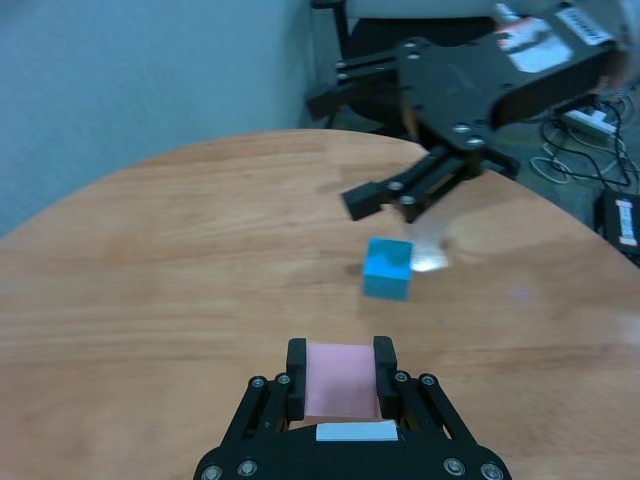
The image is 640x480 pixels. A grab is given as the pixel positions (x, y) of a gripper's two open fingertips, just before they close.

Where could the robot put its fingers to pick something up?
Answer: [[351, 270], [424, 281]]

